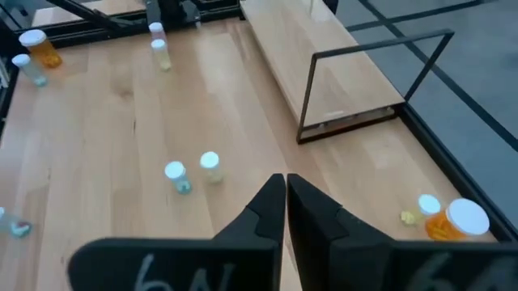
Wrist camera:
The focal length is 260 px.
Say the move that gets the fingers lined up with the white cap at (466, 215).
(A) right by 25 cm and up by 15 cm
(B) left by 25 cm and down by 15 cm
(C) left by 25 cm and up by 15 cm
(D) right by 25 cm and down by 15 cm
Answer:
D
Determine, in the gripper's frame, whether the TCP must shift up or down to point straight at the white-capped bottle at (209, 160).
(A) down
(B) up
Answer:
A
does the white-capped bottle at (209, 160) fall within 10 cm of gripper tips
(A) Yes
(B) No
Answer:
B
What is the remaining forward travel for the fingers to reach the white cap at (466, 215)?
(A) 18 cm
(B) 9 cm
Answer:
A
